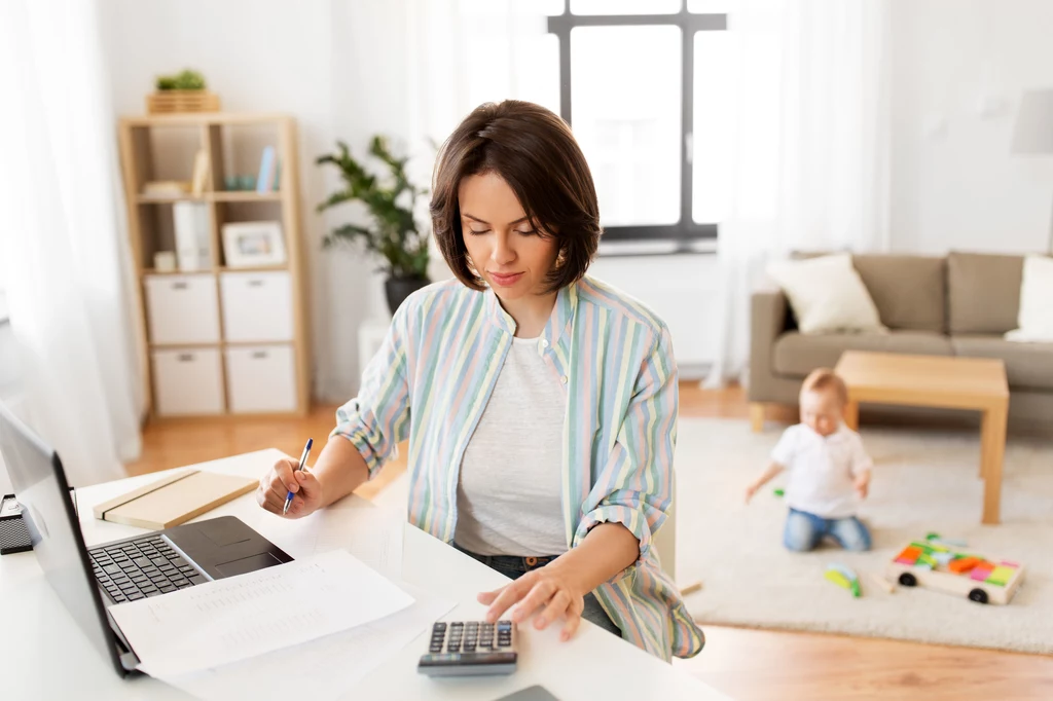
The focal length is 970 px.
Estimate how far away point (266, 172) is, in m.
4.26
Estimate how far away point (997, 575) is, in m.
2.56
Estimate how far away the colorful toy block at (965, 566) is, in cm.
264.5
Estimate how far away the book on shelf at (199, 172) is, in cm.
418.0
